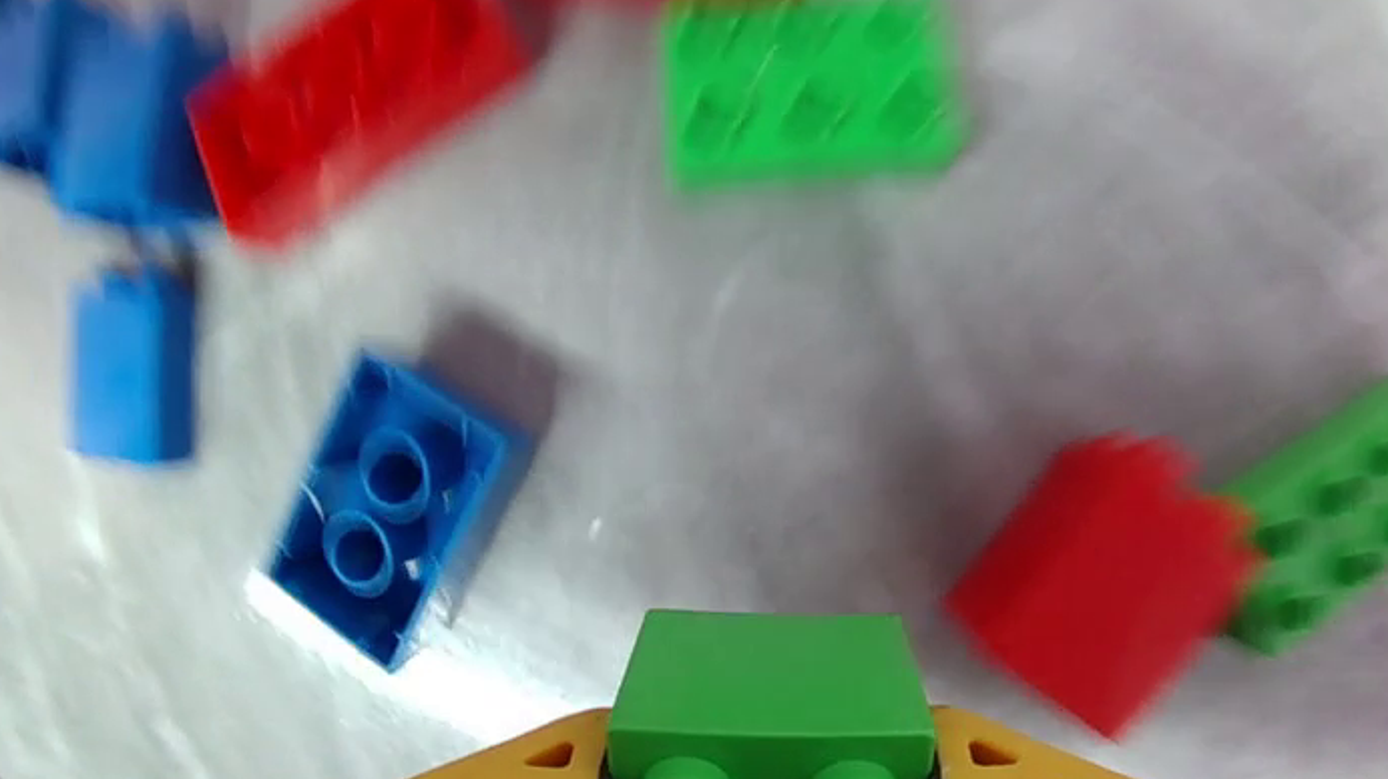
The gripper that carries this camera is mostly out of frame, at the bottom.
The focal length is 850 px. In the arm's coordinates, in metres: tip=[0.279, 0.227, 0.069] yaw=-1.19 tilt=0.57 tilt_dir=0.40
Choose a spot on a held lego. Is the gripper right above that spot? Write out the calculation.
Held lego: at (772, 691)
Going straight down, the gripper lands at: (780, 749)
Error right in the picture ~ -0.001 m
Error up in the picture ~ 0.012 m
Picture right, in the arm's axes = (cos(yaw), sin(yaw)) = (cos(-1.19), sin(-1.19)) = (0.372, -0.928)
Picture up, in the arm's axes = (-sin(yaw), cos(yaw)) = (0.928, 0.372)
Move = error right * picture right + error up * picture up = -0.001 * (0.372, -0.928) + 0.012 * (0.928, 0.372) = (0.011, 0.005) m
New position = tip + move = (0.279, 0.227) + (0.011, 0.005) = (0.290, 0.232) m
Length of the move = sqrt(0.011**2 + 0.005**2) = 0.012 m
Lined up (within 0.02 m)? 0.012 < 0.02, so yes
